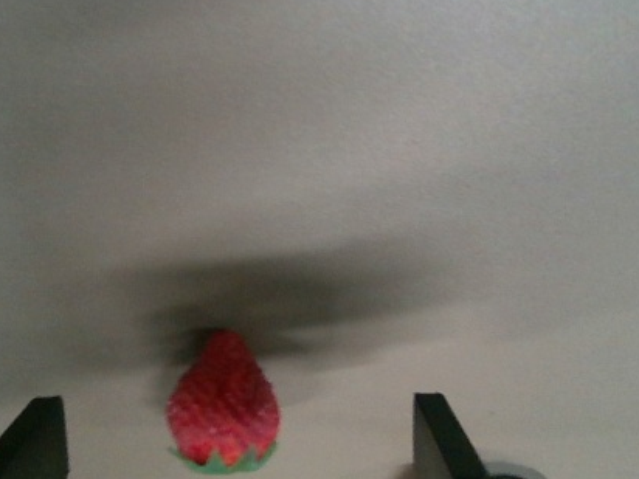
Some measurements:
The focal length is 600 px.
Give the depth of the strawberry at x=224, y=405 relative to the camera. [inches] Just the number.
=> 6.3
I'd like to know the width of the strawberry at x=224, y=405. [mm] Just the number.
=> 32
